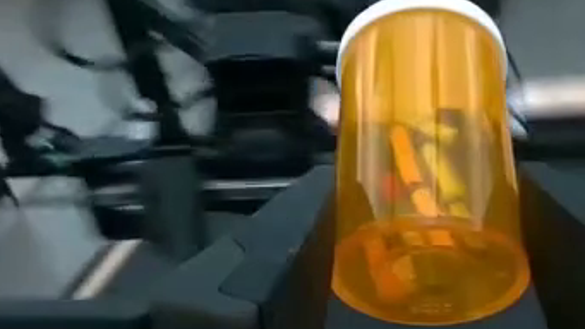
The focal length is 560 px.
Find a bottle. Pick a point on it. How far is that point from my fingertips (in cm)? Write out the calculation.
Where the fingertips would meet: pixel (425, 183), depth ~ 10.9 cm
Bottle: pixel (431, 264), depth ~ 9.7 cm
Forward = object depth - fingertip depth = 9.7 - 10.9 = -1.2 cm
Right of the fingertips ~ 0.0 cm
Down from the fingertips ~ 1.2 cm
Distance = sqrt(forward**2 + right**2 + down**2) = sqrt((-1.2)**2 + 0.0**2 + 1.2**2) = 1.7 cm
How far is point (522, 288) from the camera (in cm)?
10.1
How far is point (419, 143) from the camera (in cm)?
10.1
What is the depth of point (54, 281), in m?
1.94
